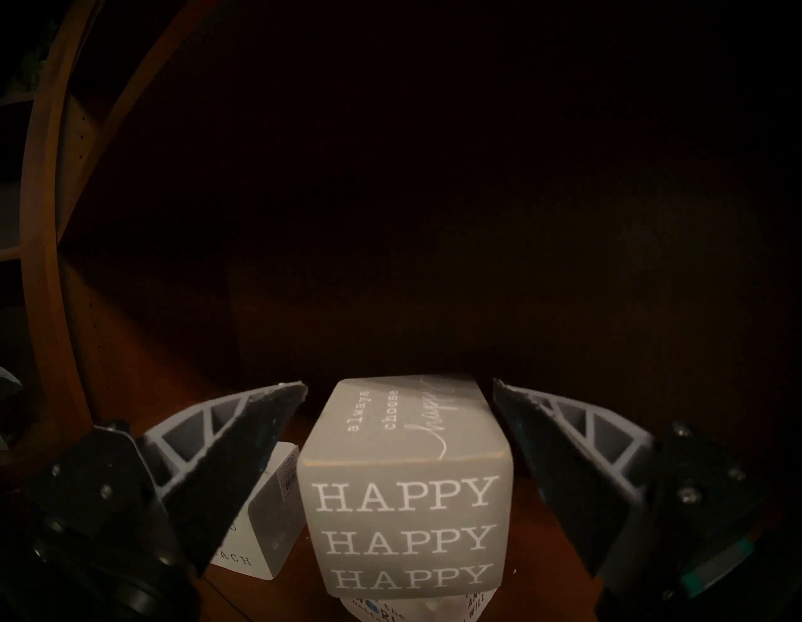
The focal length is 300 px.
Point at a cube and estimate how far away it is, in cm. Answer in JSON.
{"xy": [405, 465], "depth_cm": 9.9}
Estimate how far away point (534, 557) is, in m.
0.189
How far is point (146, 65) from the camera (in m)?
0.082
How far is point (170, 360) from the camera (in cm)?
47.6
